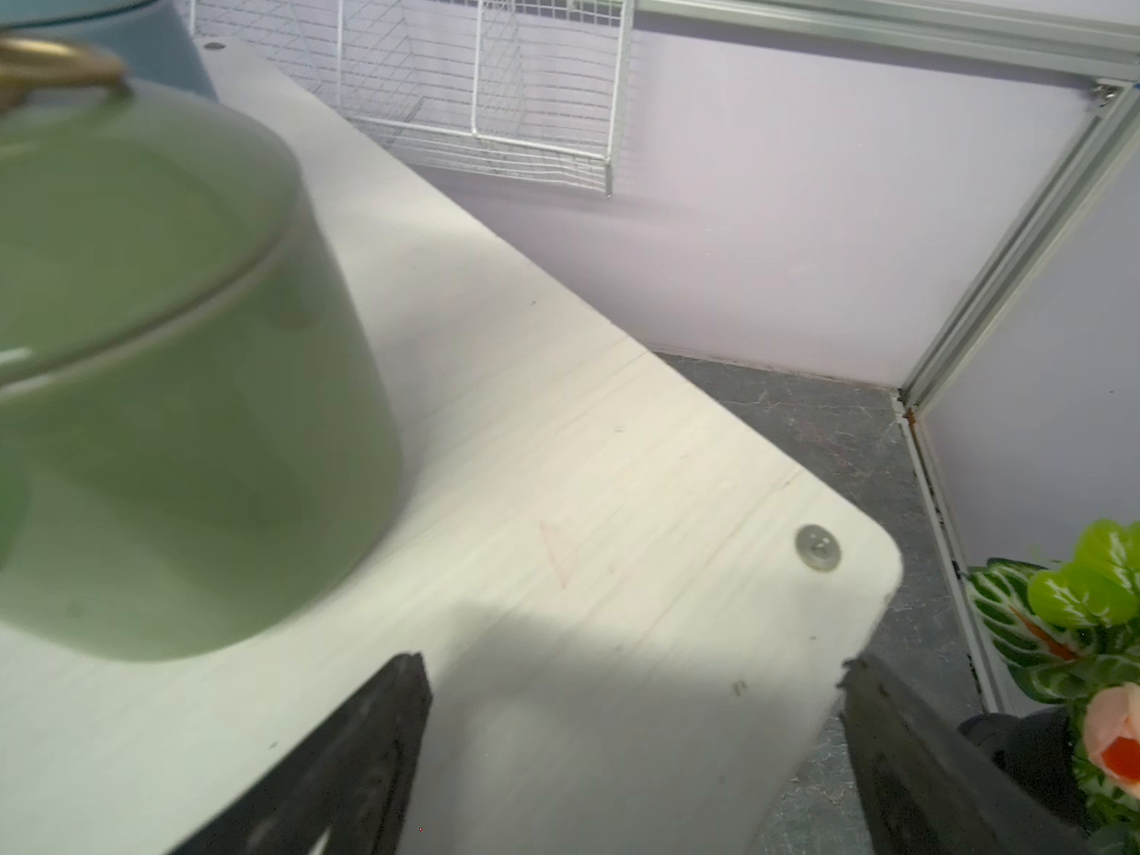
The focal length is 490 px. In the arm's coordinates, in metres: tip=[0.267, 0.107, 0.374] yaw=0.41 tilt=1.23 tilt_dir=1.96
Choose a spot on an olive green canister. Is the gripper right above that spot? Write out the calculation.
Olive green canister: at (165, 444)
Spot straight below the gripper: (627, 706)
Error right in the image ~ -0.071 m
Error up in the image ~ 0.015 m
Image right, in the arm's axes = (cos(yaw), sin(yaw)) = (cos(0.41), sin(0.41)) = (0.917, 0.399)
Image up, in the arm's axes = (-sin(yaw), cos(yaw)) = (-0.399, 0.917)
Move = error right * image right + error up * image up = -0.071 * (0.917, 0.399) + 0.015 * (-0.399, 0.917) = (-0.071, -0.015) m
Goal = tip + move = (0.267, 0.107) + (-0.071, -0.015) = (0.196, 0.092) m
Length of the move = sqrt((-0.071)**2 + (-0.015)**2) = 0.073 m
Lined up (within 0.02 m)? 0.073 >= 0.02, so no
